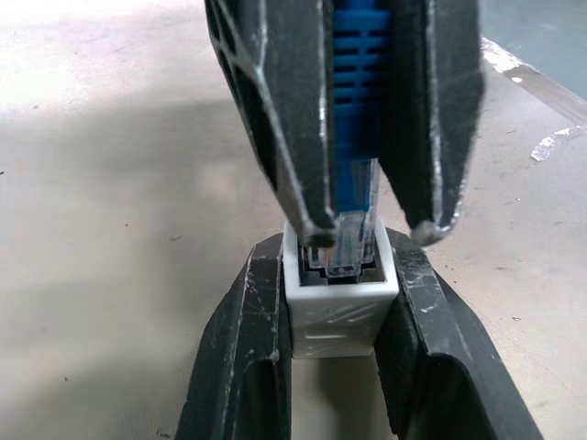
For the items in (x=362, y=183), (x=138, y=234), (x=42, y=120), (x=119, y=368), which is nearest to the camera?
(x=362, y=183)

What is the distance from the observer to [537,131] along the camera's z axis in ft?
0.477

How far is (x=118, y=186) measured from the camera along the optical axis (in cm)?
12.2

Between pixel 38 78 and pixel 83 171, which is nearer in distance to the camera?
pixel 83 171

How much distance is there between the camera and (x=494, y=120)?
0.492ft

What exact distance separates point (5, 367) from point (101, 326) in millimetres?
22

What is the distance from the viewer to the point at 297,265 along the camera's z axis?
73 mm

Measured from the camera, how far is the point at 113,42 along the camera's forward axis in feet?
0.637

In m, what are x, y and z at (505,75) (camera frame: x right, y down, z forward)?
(0.105, -0.072, 0.176)

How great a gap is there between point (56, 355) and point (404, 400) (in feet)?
0.260

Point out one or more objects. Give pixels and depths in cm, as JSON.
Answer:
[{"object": "white coupler", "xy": [337, 303], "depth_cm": 7.0}]

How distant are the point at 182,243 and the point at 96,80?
11.4cm

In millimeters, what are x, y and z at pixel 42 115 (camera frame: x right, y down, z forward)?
(-105, -44, 149)

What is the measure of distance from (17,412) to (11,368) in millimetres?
11

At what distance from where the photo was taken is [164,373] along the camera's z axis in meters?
0.083

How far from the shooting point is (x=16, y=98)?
0.158 metres

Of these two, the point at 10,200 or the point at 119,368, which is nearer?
the point at 119,368

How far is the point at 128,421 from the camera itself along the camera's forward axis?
77 millimetres
